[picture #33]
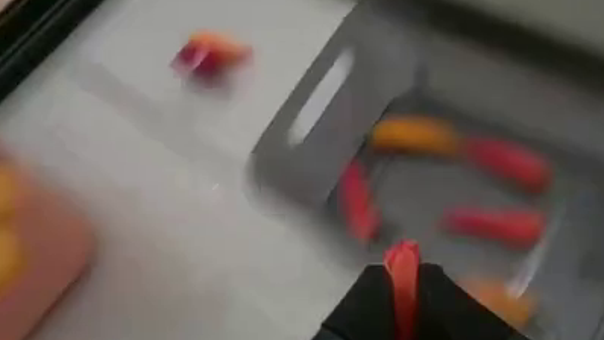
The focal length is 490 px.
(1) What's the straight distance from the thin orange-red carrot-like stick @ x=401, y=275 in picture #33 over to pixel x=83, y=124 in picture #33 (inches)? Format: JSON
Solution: {"value_in": 15.2}
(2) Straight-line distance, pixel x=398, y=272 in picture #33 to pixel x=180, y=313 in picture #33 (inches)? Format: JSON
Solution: {"value_in": 9.8}
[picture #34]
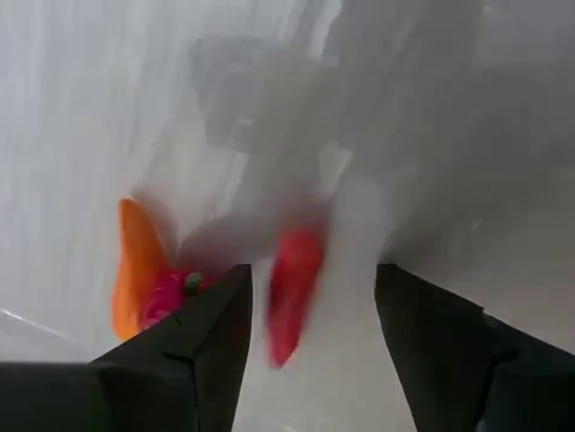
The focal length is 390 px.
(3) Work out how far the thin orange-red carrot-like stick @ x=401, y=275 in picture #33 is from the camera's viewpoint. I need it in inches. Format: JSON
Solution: {"value_in": 3.8}
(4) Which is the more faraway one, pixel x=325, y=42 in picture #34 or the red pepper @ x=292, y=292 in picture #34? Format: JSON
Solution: {"value": "red pepper @ x=292, y=292 in picture #34"}
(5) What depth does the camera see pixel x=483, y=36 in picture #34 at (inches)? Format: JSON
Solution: {"value_in": 2.8}
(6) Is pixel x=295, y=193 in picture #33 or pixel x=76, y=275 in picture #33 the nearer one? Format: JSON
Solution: {"value": "pixel x=295, y=193 in picture #33"}
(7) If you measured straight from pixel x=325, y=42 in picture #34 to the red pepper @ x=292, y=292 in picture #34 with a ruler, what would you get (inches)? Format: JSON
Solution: {"value_in": 2.5}
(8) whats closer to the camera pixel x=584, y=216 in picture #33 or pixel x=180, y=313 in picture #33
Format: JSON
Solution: {"value": "pixel x=584, y=216 in picture #33"}
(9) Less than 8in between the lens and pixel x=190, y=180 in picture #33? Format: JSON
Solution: {"value": false}
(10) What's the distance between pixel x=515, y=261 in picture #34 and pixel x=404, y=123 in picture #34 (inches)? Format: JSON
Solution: {"value_in": 1.8}
